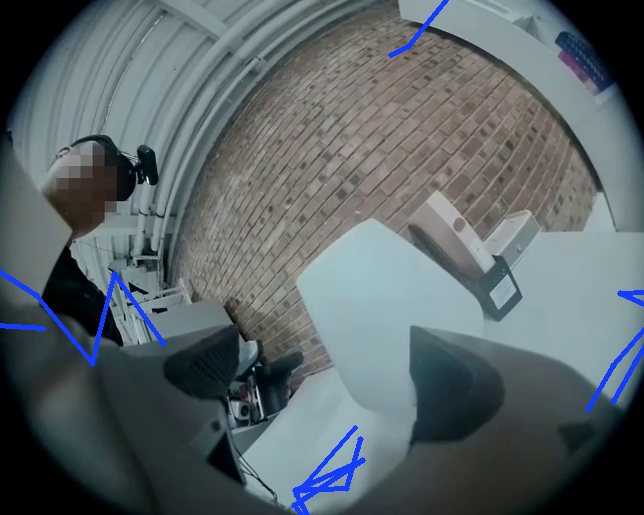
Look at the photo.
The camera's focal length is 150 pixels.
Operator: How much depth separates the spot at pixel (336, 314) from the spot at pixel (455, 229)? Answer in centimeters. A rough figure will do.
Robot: 9cm.
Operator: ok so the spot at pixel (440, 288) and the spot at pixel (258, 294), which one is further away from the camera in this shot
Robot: The spot at pixel (258, 294).
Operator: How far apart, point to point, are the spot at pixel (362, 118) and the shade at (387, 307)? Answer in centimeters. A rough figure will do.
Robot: 75cm.
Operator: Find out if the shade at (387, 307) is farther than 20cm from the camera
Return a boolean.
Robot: False
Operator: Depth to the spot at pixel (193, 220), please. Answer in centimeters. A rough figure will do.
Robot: 109cm.
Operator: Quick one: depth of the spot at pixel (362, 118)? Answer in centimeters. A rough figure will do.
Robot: 51cm.
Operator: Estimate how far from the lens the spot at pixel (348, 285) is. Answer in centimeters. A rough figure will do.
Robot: 15cm.
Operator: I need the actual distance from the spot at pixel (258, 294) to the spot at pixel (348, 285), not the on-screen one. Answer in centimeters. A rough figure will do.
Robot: 79cm.
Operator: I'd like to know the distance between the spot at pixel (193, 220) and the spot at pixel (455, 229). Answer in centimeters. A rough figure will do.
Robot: 165cm.
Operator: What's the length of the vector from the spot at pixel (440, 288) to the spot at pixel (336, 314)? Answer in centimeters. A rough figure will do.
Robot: 11cm.
